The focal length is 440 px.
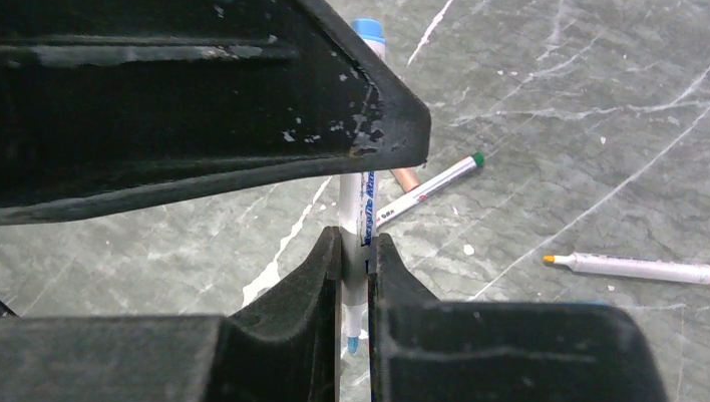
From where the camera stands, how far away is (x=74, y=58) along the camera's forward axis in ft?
0.228

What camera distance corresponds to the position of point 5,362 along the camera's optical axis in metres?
0.034

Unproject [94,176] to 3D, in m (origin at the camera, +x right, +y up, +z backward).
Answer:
(-0.044, 0.004, -0.075)

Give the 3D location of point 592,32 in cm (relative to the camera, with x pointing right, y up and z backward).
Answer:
(19.2, 13.6, -33.7)

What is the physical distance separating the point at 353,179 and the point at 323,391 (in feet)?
0.227

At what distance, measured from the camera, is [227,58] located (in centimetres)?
7.6

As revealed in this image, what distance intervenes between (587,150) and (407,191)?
0.449 feet

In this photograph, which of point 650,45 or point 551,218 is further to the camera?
point 650,45

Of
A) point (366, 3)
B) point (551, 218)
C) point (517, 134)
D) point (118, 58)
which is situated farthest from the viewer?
point (366, 3)

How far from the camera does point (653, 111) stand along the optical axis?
1.024 feet

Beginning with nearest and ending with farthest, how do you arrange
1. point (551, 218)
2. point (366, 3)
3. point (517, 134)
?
point (551, 218) → point (517, 134) → point (366, 3)

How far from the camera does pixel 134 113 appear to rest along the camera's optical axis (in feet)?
0.247

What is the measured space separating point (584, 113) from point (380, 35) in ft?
0.814

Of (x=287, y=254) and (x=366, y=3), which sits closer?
(x=287, y=254)

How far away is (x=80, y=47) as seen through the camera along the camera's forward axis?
69mm

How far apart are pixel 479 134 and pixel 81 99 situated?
29.4cm

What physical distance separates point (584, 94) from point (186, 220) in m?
0.325

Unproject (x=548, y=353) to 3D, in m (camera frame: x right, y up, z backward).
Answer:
(0.014, -0.011, -0.032)

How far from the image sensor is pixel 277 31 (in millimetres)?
77

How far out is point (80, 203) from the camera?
0.072 metres

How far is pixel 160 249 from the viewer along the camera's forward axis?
0.344m

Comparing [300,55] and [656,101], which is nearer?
[300,55]

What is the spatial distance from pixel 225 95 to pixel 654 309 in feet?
1.022
